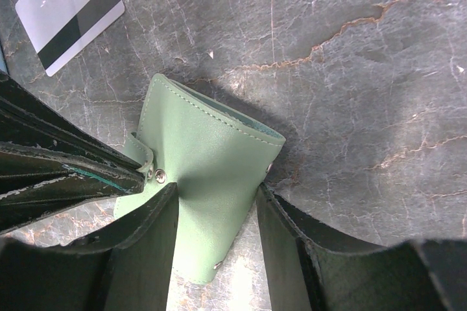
Measured along the approach axis, the fingertips are short of the metal stud at 160,174 by 8 mm.
Horizontally, the metal stud at 160,174 is offset from the gripper to the left.
The forward offset of the thin shiny credit card from the gripper's fingertips along the gripper's pointing direction is 99 mm.
Laterally, the thin shiny credit card lies away from the gripper tips by 99 mm to the left.
